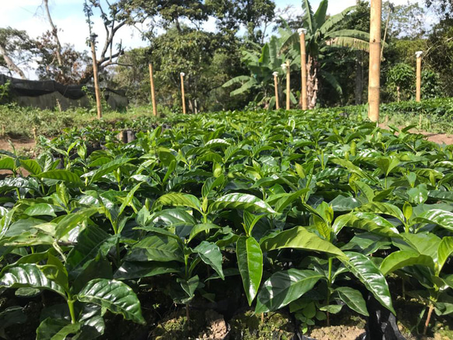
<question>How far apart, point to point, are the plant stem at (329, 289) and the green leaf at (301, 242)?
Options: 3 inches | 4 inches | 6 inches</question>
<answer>4 inches</answer>
